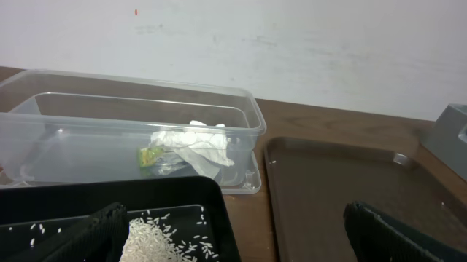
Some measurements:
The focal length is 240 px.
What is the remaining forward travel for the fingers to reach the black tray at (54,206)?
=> 117 mm
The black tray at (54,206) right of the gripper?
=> No
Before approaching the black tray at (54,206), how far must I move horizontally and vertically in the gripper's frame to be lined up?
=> Left by 191 mm, down by 109 mm
